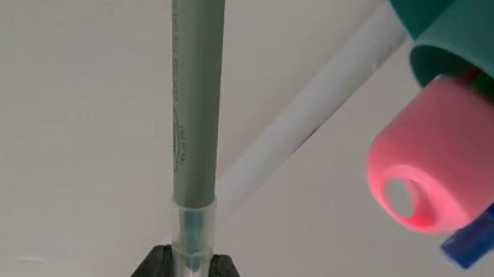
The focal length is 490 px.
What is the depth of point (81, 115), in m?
0.30
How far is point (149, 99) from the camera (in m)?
0.33
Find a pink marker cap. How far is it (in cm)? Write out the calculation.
Location: (448, 167)
Edges: (397, 114), (489, 206)
Size in pixels = √((489 − 397)² + (206 − 114)²) = 130 px
True size ≈ 4.0 cm
Depth = focal length × true size / size in pixels = 490 × 4.0 / 130 = 15.1 cm
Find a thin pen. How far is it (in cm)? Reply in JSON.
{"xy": [195, 51], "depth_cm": 9.9}
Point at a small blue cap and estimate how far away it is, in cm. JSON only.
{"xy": [492, 238], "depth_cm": 18.5}
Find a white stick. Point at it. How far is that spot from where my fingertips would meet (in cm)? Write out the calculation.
Where the fingertips would meet: at (193, 258), depth ≈ 14.9 cm
White stick: at (312, 106), depth ≈ 43.9 cm
Forward = object depth − fingertip depth = 43.9 − 14.9 = 29.0 cm
Right of the fingertips ≈ 9.6 cm
Down from the fingertips ≈ -10.4 cm
Straight-line distance = √(forward² + right² + down²) = √(29.0² + 9.6² + (-10.4)²) = 32.3 cm
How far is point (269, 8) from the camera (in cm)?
34.0
